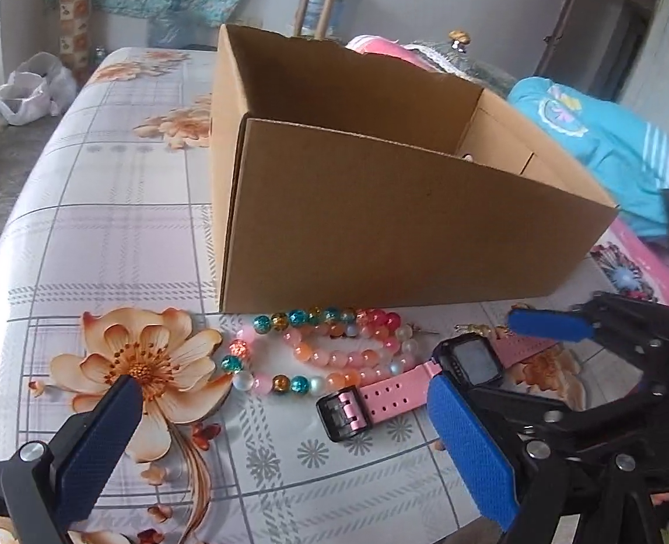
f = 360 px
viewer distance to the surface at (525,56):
239 cm
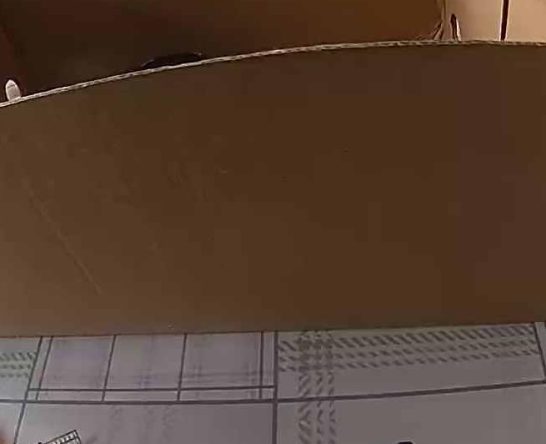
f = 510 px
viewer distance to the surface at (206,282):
16 cm
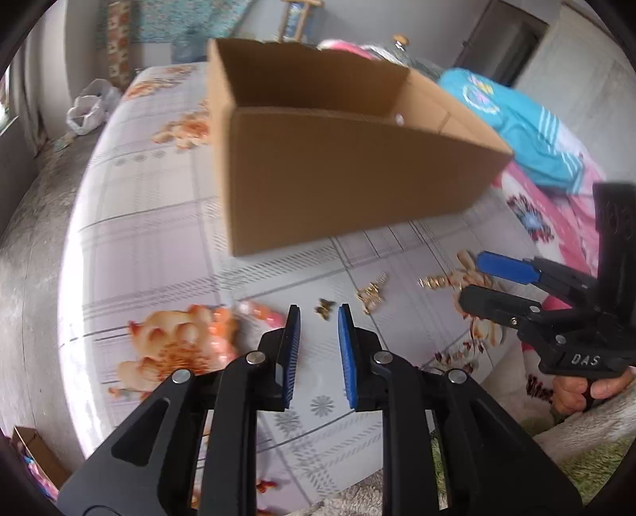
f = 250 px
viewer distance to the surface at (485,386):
16 cm
